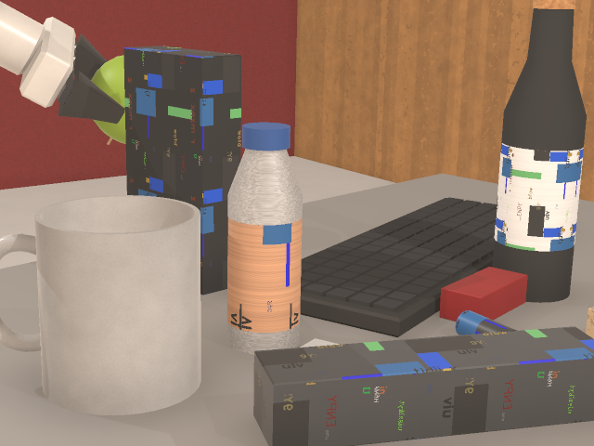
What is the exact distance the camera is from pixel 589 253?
2.830 ft

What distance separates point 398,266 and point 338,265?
1.84 inches

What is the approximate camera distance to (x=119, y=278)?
1.671ft

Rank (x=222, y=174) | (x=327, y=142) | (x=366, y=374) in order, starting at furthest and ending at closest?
(x=327, y=142) > (x=222, y=174) > (x=366, y=374)

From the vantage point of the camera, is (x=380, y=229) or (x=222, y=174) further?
(x=380, y=229)

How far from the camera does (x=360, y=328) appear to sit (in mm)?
665

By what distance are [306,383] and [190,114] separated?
28.2 cm

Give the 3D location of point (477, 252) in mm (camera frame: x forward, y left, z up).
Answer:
(796, -148, -24)

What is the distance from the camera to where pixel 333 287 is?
703 mm

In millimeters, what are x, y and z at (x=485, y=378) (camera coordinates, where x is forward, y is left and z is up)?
(509, -99, -82)

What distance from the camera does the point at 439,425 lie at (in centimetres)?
50.9

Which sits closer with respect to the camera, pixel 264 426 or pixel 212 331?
pixel 264 426

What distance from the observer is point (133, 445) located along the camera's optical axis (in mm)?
495

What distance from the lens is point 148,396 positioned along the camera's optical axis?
0.53m

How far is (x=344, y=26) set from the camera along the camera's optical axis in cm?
441.9

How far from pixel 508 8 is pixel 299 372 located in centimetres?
337.1

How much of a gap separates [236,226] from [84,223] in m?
0.09
